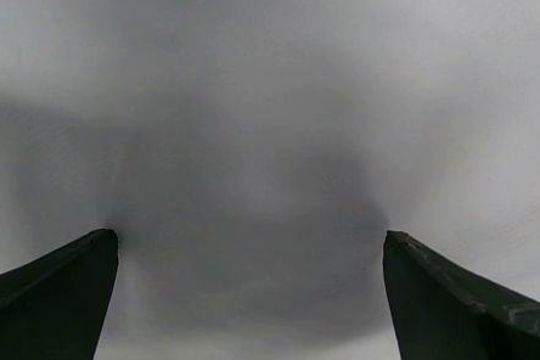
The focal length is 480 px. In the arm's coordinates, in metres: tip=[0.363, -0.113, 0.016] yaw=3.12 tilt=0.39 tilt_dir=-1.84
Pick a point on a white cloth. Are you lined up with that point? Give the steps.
White cloth: pixel (253, 79)
Going straight down, the gripper lands at: (246, 236)
Offset right in the picture ~ 0.004 m
Offset up in the picture ~ 0.051 m
Picture right, in the arm's axes = (cos(yaw), sin(yaw)) = (cos(3.12), sin(3.12)) = (-1.000, 0.022)
Picture up, in the arm's axes = (-sin(yaw), cos(yaw)) = (-0.022, -1.000)
Move = offset right * picture right + offset up * picture up = 0.004 * (-1.000, 0.022) + 0.051 * (-0.022, -1.000) = (-0.005, -0.051) m
Goal = tip + move = (0.363, -0.113) + (-0.005, -0.051) = (0.358, -0.164) m
Length of the move = sqrt((-0.005)**2 + (-0.051)**2) = 0.051 m
Lined up (within 0.02 m)? 0.051 >= 0.02, so no
